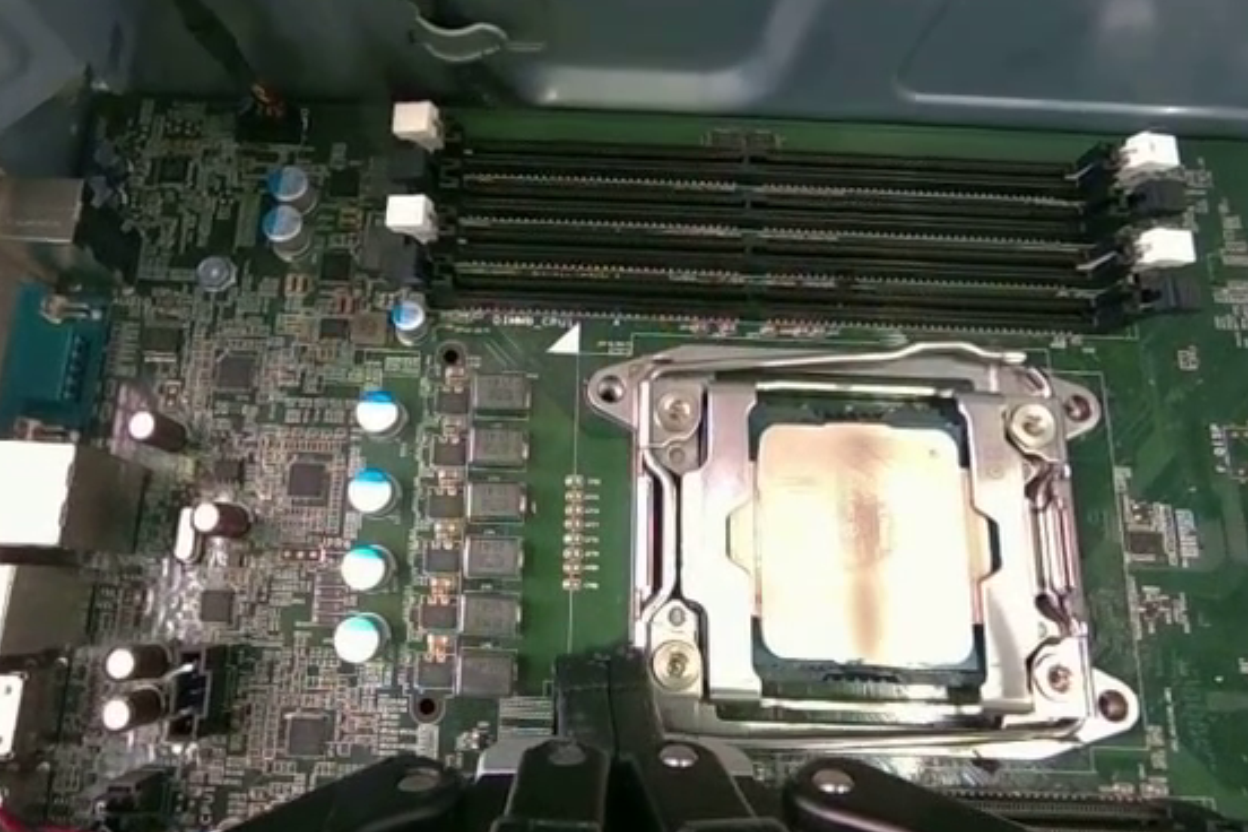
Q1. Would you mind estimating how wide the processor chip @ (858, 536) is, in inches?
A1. 1.9 in

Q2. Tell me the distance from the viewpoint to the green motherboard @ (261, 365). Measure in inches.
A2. 7.1 in

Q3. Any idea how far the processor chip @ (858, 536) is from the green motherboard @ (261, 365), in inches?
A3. 4.7 in

